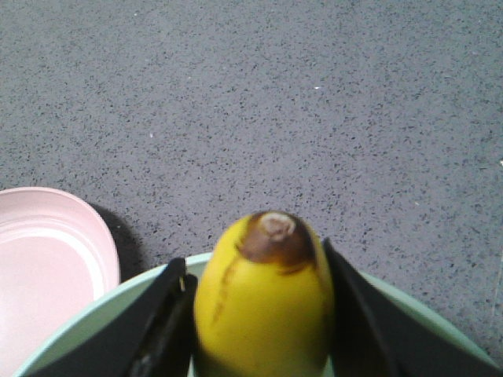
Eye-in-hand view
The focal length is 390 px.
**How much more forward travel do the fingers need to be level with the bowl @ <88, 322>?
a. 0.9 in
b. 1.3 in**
a. 0.9 in

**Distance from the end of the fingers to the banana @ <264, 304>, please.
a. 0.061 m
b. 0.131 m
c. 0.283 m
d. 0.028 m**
d. 0.028 m

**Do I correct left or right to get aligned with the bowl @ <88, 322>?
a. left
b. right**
a. left

